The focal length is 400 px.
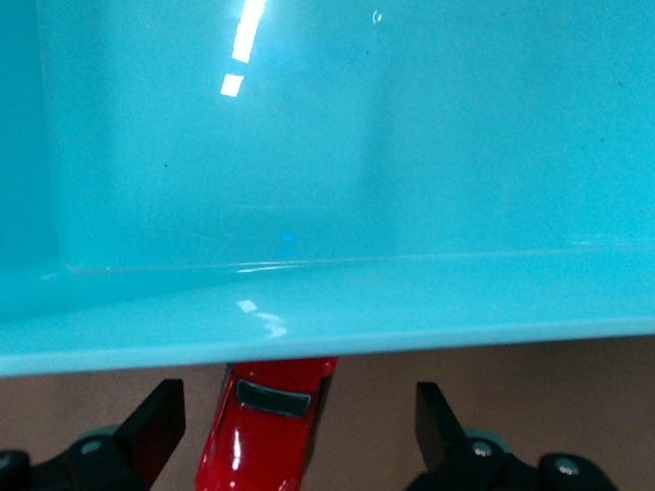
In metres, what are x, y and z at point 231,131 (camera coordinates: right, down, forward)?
(-0.044, -0.052, 0.179)

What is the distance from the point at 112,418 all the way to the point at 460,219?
19.0cm

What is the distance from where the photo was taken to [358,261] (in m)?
0.186

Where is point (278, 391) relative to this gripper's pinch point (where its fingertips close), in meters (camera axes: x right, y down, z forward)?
(-0.010, 0.000, -0.001)

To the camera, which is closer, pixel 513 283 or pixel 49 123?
pixel 513 283

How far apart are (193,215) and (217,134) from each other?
3.8 cm

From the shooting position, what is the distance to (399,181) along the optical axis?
0.185 meters

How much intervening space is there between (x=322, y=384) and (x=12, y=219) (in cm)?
14.4

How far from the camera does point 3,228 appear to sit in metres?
0.146

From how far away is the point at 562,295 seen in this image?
124 mm

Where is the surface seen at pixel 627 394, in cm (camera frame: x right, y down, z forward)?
(15.5, 7.7, 20.4)

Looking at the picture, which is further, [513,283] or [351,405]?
[351,405]

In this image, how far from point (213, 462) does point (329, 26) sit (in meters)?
0.196

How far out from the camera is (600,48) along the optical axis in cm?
18.9

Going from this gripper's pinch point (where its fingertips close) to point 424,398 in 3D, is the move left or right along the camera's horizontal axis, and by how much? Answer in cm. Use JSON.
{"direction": "right", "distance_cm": 4.3}

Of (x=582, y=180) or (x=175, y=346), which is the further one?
(x=582, y=180)

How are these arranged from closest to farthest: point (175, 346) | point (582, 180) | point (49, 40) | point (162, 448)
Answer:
1. point (175, 346)
2. point (162, 448)
3. point (49, 40)
4. point (582, 180)

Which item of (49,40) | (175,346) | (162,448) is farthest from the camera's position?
(49,40)

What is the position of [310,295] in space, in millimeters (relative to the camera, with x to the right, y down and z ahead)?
(-7, 16, 134)

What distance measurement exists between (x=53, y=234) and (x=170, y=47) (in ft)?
0.318

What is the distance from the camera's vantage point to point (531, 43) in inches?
7.35

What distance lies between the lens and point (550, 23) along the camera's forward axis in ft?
0.613

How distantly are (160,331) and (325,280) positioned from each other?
71 millimetres

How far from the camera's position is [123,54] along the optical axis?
0.173 meters

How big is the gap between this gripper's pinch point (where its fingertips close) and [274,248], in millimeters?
64

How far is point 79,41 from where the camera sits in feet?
0.562

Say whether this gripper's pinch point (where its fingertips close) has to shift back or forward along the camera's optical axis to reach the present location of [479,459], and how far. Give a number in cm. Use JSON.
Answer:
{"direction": "back", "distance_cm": 6.4}
